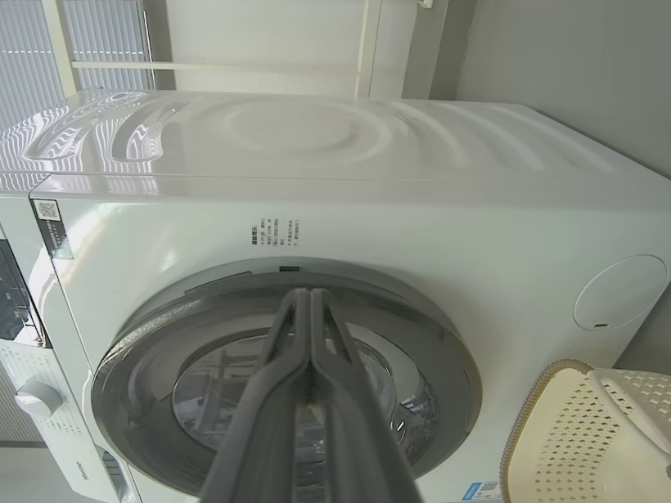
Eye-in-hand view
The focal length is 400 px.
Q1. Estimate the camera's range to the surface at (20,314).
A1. About 15.5 inches

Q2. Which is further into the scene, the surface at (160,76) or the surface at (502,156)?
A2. The surface at (160,76)

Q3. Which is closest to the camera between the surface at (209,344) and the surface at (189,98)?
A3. The surface at (209,344)

